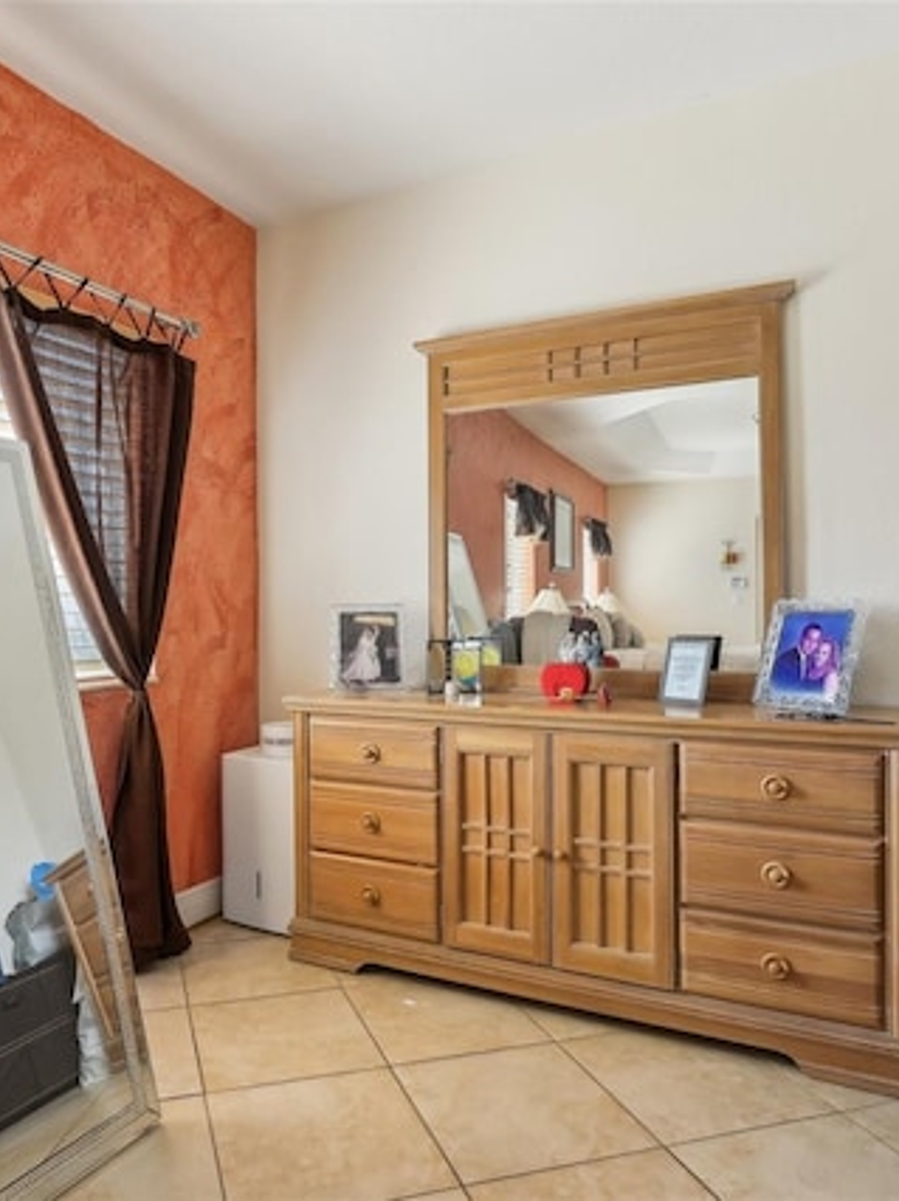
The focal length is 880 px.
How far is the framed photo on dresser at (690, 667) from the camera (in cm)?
263.3
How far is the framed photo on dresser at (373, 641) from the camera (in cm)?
313.1
